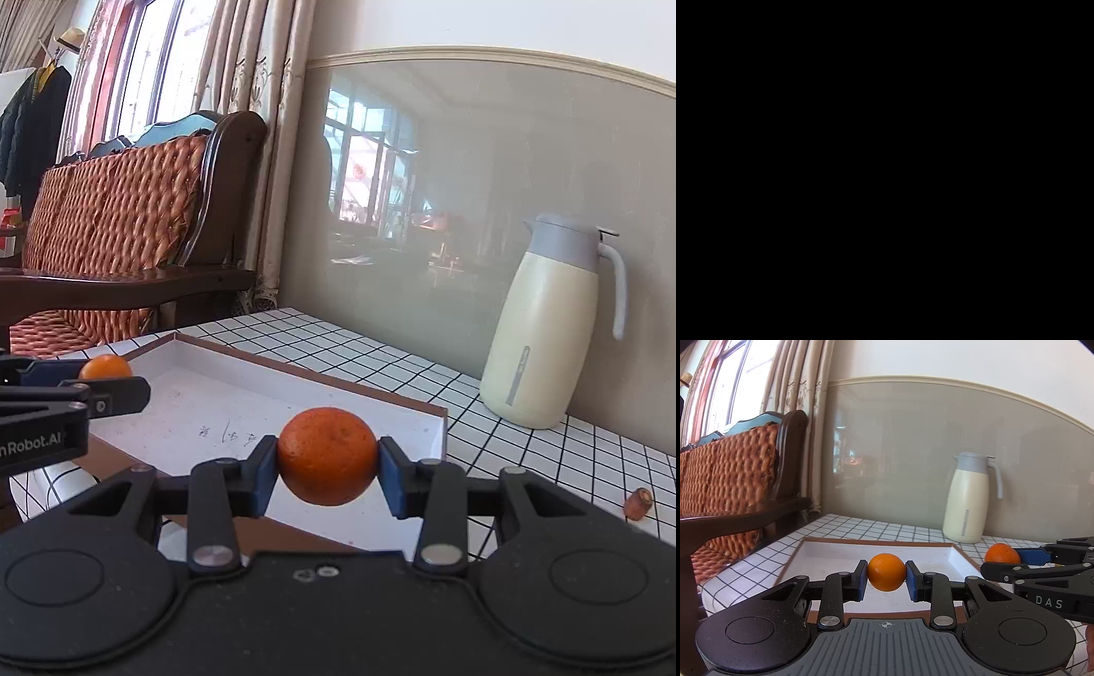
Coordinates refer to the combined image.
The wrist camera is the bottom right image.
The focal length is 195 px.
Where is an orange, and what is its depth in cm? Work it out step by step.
Location: (887, 569)
Edges: (886, 553), (886, 591)
Size in pixels = 591 - 553 = 38 px
Physical size ≈ 2.8 cm
Depth = focal length · physical size / size in pixels = 195 · 2.8 / 38 = 14.4 cm
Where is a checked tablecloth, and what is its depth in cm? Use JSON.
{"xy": [861, 529], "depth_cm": 59.5}
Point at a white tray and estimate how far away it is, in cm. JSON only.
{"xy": [824, 554], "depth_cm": 38.3}
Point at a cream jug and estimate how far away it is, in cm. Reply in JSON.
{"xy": [966, 500], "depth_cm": 52.0}
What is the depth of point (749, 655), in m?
0.035
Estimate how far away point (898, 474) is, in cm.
68.4
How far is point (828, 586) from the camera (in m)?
0.086
